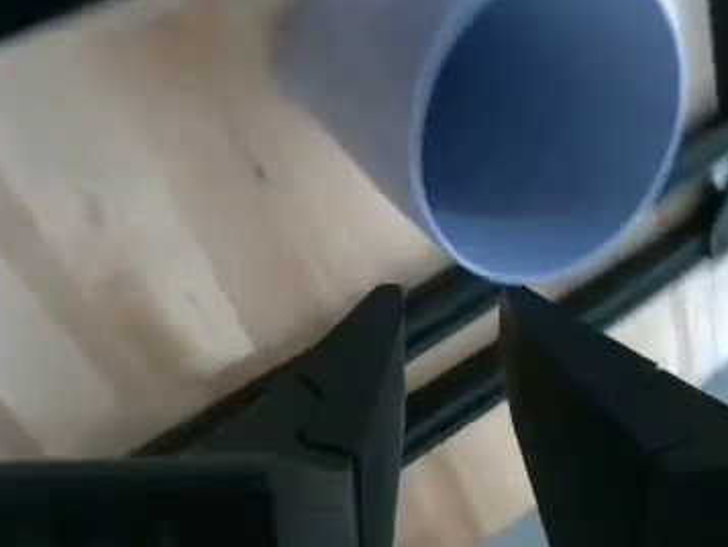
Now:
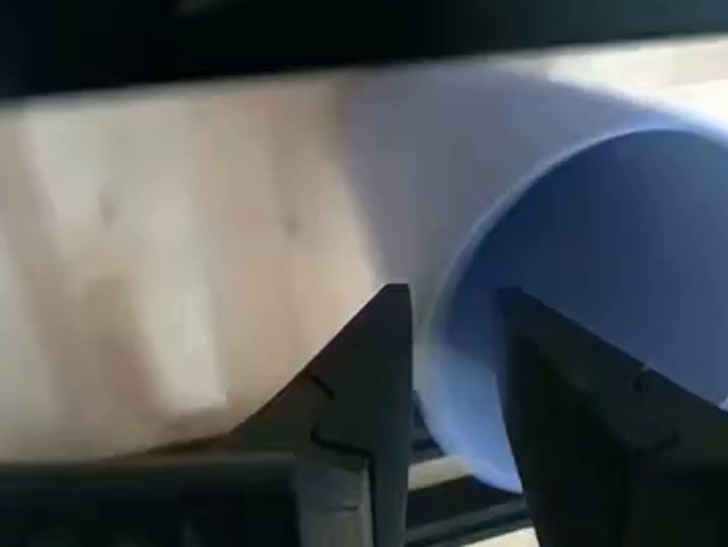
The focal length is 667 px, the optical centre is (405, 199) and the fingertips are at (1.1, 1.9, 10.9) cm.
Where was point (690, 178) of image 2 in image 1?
[576, 13]
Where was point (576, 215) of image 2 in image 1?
[495, 74]
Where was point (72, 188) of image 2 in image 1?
[53, 202]
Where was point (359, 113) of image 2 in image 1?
[286, 48]
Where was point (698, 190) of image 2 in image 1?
[587, 23]
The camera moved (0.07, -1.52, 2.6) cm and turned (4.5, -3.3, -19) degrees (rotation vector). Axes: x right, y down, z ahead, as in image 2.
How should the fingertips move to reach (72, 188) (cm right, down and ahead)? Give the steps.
Match in image 1: (53, 202)
Lens distortion: small
With the camera's turn undone = (53, 202) rotated by (-4.5, 3.3, 19) degrees = (110, 147)
Parallax in y = 147 - 188 = -41 px
Pixels from centre = 147 - 199 = -52 px
Depth = (focal length × move down - pixels from centre × move ahead) / parallax = (667 × (-1.52) - (-52) × 2.6) / (-41) = (-1013.84 - (-135.2)) / (-41) = -878.64 / (-41) = 21.4 cm
Right of the camera = (x - centre x) × depth / focal length = (72 - 405) × 21.4 / 667 = -10.7 cm
Down from the camera = (y - centre y) × depth / focal length = (188 - 199) × 21.4 / 667 = -0.4 cm
Offset = (right, down, depth) - fingertips = (-10.7, -0.4, 21.4) - (1.1, 1.9, 10.9) = (-11.8, -2.3, 10.5) cm
Would closing now pinch that exact spot? no
